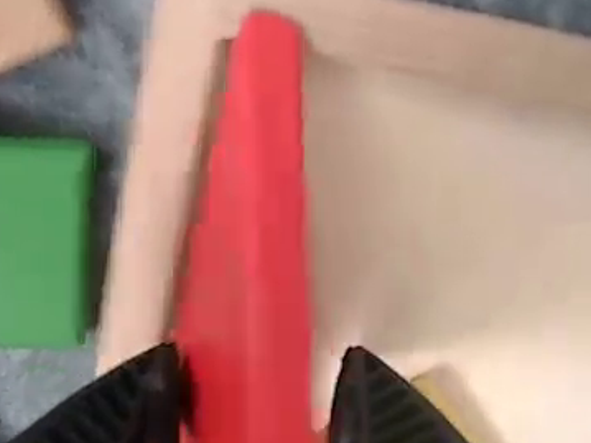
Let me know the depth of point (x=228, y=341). 10.5 cm
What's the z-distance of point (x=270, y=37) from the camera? 10.6 cm
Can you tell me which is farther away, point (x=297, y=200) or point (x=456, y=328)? point (x=456, y=328)
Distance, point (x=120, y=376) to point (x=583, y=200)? 8.0 cm
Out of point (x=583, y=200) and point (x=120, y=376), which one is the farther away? point (x=583, y=200)
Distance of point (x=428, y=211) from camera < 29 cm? yes
